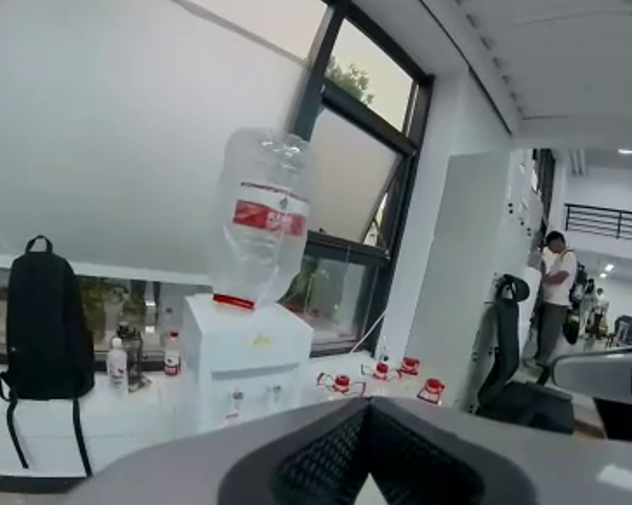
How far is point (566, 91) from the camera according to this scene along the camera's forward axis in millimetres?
1443

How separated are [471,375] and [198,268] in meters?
1.597

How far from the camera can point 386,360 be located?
1.653 meters

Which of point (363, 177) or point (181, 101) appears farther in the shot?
point (363, 177)

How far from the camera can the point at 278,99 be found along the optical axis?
4.092 ft

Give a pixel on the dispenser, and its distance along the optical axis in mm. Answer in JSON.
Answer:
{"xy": [238, 354], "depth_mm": 594}

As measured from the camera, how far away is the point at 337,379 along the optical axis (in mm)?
1086

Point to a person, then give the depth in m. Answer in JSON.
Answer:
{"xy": [558, 292], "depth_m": 1.912}

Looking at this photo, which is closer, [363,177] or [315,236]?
[315,236]

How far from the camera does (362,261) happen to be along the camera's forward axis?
1.632m

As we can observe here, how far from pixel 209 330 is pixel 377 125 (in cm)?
148.5

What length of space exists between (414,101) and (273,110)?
1.189 metres

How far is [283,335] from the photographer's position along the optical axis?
65.6 centimetres

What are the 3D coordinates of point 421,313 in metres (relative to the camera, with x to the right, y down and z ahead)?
(0.650, 0.382, 1.519)

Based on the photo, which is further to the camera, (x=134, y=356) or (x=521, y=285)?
(x=521, y=285)

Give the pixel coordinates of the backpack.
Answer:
(42, 327)

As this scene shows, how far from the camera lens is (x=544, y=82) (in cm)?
151.2

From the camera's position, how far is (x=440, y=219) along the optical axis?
1521 mm

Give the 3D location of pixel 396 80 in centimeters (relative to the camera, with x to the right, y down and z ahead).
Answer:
(53.8, -127.5, 168.6)

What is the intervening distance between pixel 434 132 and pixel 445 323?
1323 mm
